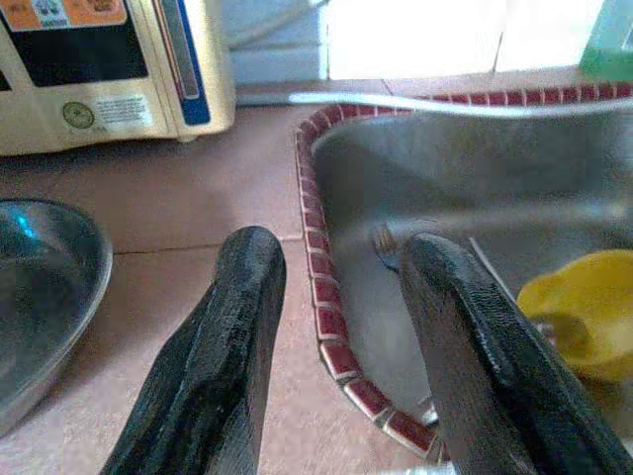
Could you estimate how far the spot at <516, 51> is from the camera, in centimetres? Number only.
44.4

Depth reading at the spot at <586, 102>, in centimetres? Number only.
39.5

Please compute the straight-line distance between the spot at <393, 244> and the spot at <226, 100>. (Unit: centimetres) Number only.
24.1

